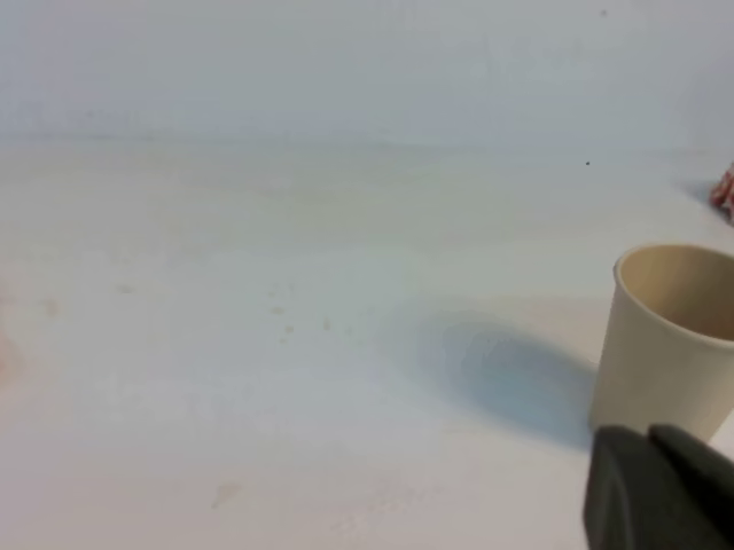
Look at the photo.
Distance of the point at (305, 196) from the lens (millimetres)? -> 523
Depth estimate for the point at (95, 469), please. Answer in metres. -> 0.314
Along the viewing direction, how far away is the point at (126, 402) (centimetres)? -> 34.6
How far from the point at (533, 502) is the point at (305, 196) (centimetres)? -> 28.5
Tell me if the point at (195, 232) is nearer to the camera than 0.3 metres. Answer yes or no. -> No
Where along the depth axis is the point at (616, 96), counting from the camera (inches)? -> 23.4
